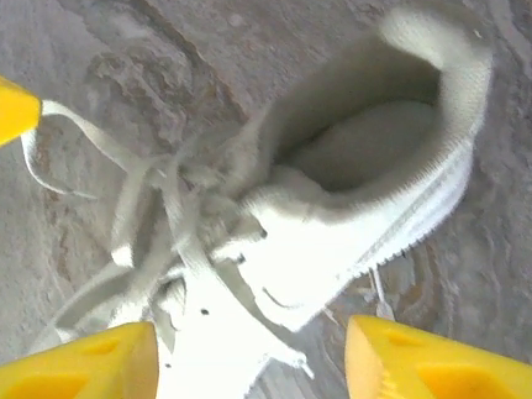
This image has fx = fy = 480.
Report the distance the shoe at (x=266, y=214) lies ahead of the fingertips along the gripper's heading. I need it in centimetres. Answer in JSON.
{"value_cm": 6.9}
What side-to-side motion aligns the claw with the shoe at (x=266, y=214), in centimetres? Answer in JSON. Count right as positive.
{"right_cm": 0.5}
